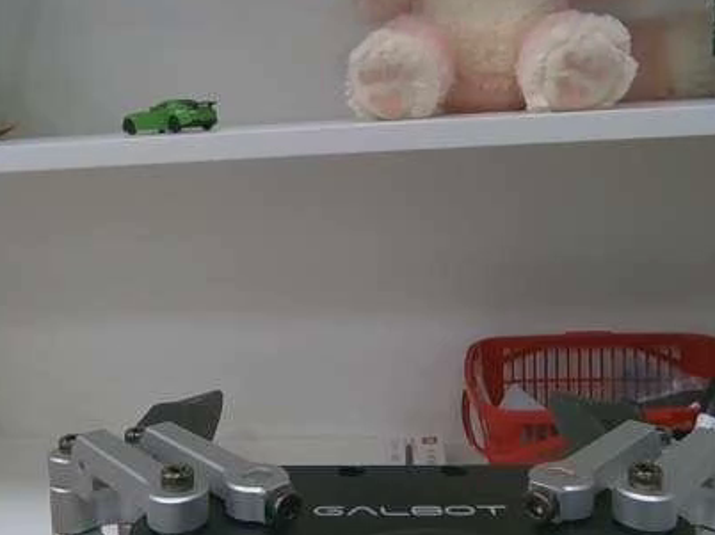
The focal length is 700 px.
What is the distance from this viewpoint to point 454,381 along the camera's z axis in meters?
0.745

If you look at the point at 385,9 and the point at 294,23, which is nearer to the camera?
the point at 385,9

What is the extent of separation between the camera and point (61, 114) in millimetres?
723

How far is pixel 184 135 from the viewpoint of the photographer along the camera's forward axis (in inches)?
18.58

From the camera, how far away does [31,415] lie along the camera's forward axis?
0.815 metres

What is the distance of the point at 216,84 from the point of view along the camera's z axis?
2.284 feet

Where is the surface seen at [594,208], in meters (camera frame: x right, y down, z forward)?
(0.232, -0.058, 0.684)

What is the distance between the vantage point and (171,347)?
772 mm

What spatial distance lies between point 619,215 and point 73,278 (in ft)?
1.897

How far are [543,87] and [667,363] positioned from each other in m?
0.375

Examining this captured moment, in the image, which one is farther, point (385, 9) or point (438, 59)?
point (385, 9)

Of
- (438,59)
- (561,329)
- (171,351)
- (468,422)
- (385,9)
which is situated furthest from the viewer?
(171,351)

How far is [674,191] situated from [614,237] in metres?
0.071

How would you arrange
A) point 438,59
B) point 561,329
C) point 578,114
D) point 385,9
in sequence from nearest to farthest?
point 578,114
point 438,59
point 385,9
point 561,329

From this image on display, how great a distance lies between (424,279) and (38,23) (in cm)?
47.6

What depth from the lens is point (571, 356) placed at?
71.2cm

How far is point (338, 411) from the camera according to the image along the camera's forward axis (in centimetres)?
76.7

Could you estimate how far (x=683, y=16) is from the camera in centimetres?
58.6

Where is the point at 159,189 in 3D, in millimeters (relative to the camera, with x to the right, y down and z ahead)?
(-208, -82, 729)

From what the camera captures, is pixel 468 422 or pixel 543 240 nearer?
pixel 468 422

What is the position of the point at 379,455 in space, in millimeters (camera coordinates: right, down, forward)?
(23, 196, 735)

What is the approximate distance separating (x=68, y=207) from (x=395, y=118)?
0.424 m

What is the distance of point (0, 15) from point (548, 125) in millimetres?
582
